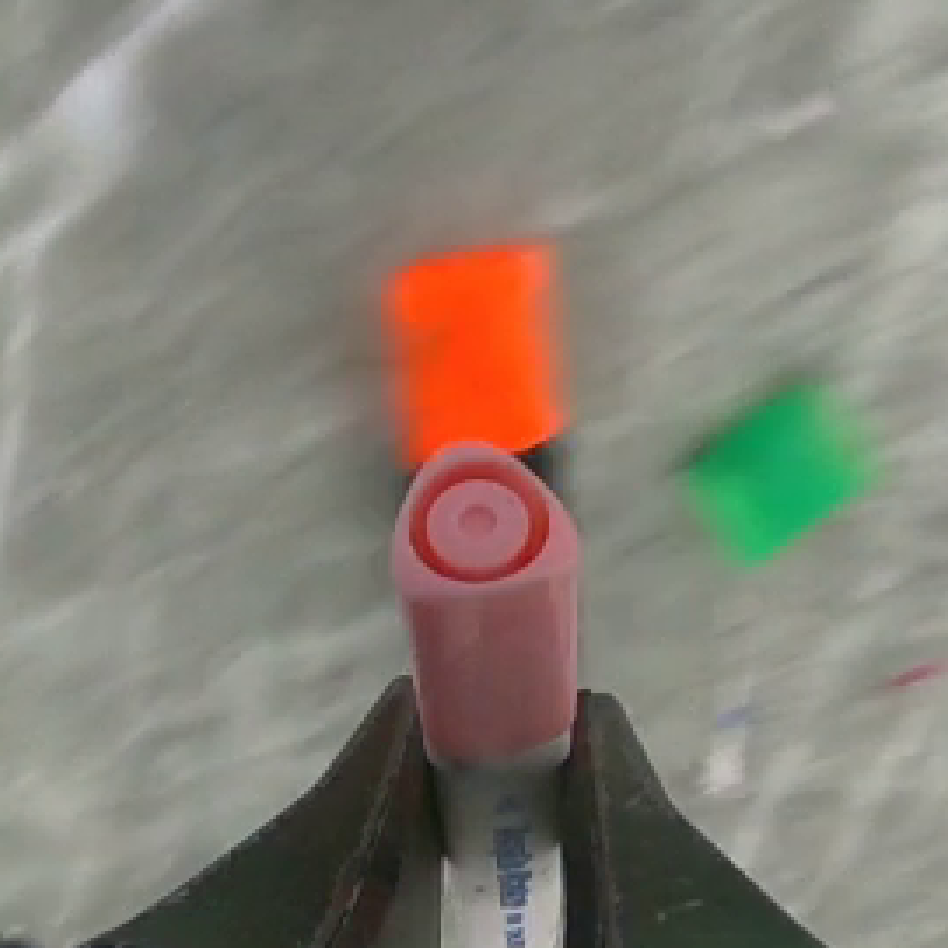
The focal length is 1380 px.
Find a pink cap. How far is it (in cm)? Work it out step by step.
Position in the image: (487, 536)
Edges: (404, 605), (575, 605)
Size in pixels = 575 - 404 = 171 px
True size: about 1.5 cm
Depth = focal length * true size / size in pixels = 1380 * 1.5 / 171 = 12.1 cm
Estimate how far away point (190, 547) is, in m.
0.236
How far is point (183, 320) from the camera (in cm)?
22.2
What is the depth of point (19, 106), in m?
0.200
